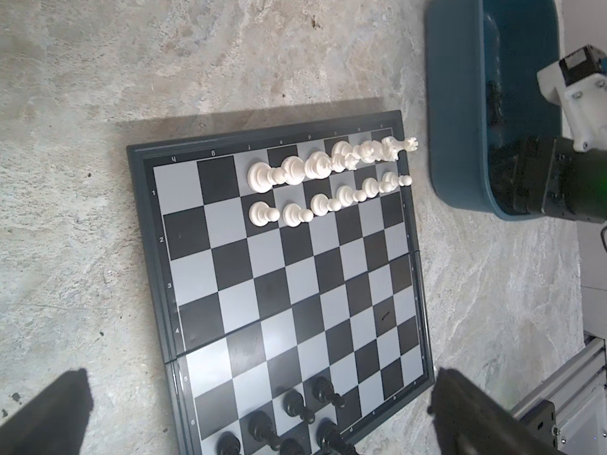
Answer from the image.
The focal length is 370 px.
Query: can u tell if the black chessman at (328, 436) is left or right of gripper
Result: Right.
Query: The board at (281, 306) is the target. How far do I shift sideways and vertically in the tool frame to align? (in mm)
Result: Right: 17 mm, down: 111 mm.
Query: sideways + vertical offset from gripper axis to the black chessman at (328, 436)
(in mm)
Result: Right: 54 mm, down: 202 mm.
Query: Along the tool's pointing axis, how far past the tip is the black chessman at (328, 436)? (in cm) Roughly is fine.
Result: 11 cm.
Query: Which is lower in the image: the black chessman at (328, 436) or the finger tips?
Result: The black chessman at (328, 436).
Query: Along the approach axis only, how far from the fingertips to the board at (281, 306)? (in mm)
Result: 140 mm.
